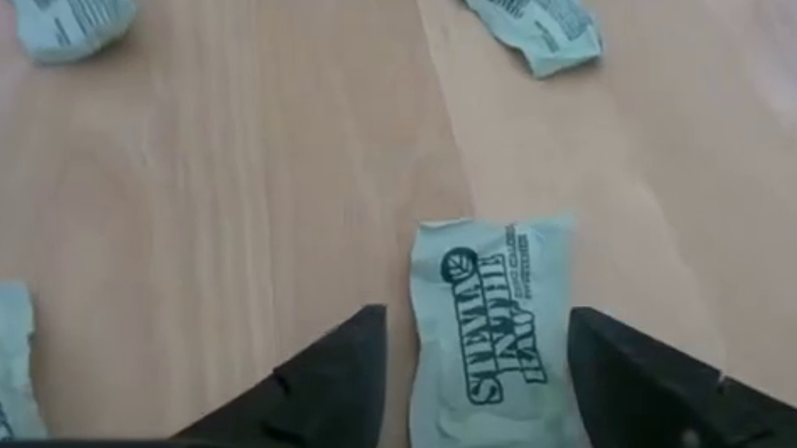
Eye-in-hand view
[request] What's the left-right separation from the fingertips to the pale green sachet at (492,411)? No need to be exact. Say it as you would aloud.
[reply] Right by three millimetres.
